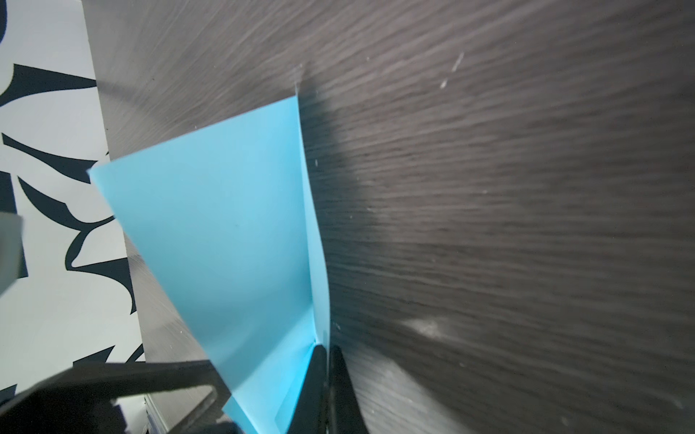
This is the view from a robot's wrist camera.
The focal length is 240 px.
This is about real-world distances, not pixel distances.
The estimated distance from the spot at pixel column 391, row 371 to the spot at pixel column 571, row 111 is 9.5 centimetres.
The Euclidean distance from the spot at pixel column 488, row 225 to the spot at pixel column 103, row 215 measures 65.9 centimetres.
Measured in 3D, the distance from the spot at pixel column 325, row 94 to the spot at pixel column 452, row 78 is 4.8 centimetres.
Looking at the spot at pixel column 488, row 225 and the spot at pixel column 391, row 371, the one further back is the spot at pixel column 391, row 371.
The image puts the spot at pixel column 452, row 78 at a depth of 6.9 centimetres.
